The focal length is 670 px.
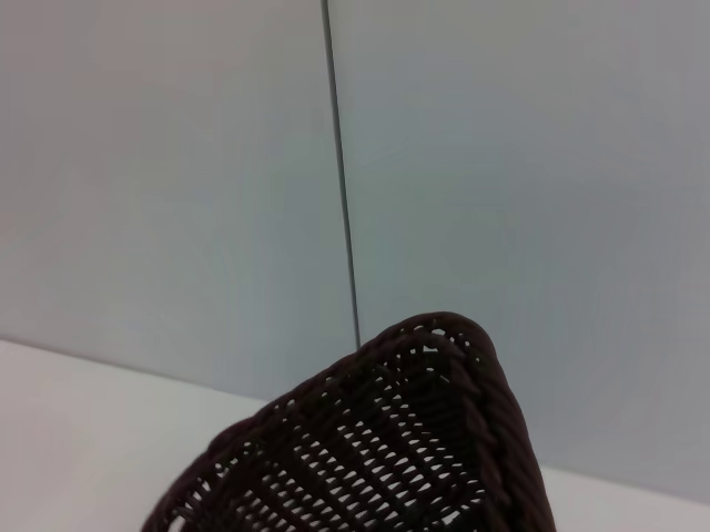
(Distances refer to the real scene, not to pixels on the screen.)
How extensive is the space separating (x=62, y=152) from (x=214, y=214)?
127 mm

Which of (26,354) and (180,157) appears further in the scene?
(26,354)

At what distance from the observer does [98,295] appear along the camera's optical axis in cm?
55.4

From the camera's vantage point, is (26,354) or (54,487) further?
(26,354)

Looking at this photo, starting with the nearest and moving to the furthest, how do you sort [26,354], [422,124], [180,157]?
[422,124], [180,157], [26,354]

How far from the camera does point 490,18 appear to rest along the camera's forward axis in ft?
1.00

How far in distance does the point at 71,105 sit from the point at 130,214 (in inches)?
3.25

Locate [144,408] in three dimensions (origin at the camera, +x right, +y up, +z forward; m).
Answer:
(-0.175, -0.113, 0.544)

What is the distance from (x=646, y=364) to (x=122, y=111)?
0.36 meters

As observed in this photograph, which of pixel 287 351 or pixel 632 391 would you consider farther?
pixel 287 351

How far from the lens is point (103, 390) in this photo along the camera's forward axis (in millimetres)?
568

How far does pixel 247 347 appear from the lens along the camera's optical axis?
51.5cm

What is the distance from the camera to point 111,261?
0.53m

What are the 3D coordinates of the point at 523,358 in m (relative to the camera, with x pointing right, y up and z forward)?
(0.095, -0.054, 0.398)

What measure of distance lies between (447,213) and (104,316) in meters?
0.34

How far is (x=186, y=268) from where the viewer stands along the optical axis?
495mm

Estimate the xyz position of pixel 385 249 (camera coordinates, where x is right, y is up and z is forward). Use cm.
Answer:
(1.4, 1.1, 40.3)

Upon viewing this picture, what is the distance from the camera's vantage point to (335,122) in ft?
1.25

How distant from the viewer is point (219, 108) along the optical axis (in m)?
0.41

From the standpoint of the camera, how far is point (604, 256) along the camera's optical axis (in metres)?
0.34

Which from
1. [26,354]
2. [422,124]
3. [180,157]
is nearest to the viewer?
[422,124]

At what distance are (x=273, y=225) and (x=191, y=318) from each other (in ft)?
0.43

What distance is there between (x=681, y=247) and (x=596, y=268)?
0.04 meters
